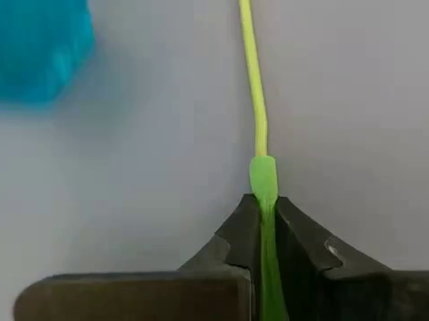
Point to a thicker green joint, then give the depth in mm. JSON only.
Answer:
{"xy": [261, 175], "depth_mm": 105}

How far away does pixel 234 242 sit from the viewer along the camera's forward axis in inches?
2.80

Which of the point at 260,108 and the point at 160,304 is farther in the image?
the point at 260,108

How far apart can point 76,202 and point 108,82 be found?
4.6 centimetres

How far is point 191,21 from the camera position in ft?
0.368

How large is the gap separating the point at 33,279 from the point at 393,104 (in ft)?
0.484

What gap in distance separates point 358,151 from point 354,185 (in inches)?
0.50

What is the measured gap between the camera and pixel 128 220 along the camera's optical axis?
4.26 inches

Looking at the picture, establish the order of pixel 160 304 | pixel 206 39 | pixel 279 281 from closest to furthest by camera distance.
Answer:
pixel 160 304, pixel 279 281, pixel 206 39

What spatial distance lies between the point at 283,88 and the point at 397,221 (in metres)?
0.065

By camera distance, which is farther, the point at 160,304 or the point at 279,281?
the point at 279,281

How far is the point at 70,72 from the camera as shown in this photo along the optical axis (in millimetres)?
114

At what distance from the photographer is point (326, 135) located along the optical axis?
104 millimetres

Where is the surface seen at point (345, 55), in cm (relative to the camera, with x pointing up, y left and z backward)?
(4.0, -5.0, -10.6)

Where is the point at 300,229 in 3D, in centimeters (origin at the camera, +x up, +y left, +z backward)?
(-1.9, -2.4, -7.7)

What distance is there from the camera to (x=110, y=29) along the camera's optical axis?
11.5 cm

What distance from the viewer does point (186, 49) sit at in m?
0.111

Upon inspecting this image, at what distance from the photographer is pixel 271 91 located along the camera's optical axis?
0.107m
